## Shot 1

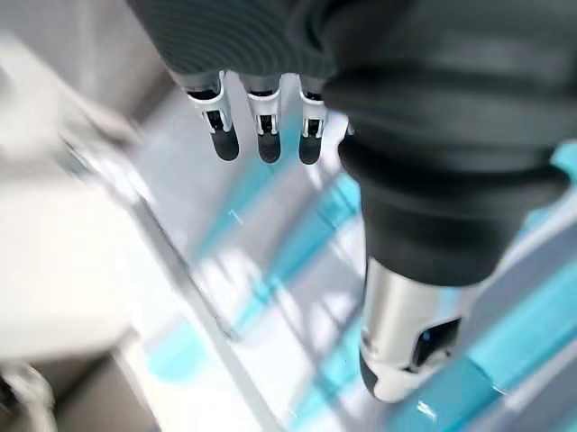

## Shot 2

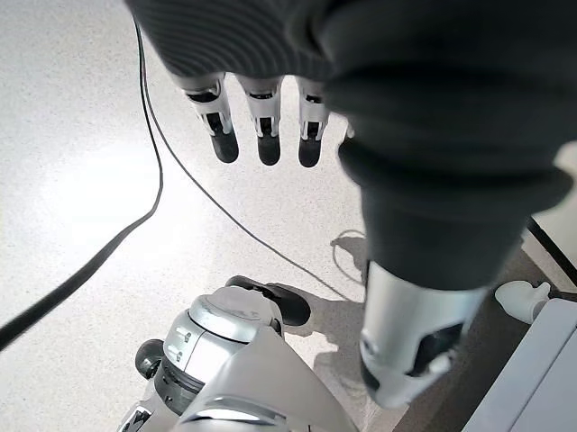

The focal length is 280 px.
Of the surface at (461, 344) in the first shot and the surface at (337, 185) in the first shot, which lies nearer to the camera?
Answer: The surface at (461, 344) in the first shot, I think.
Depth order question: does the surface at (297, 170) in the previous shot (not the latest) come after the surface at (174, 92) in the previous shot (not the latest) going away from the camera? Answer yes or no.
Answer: No.
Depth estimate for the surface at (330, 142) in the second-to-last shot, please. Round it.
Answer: Around 0.30 m.
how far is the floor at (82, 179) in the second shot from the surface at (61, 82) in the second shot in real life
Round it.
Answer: Looks like 0.21 m.
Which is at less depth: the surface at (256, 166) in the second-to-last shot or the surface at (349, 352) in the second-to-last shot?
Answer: The surface at (349, 352) in the second-to-last shot.
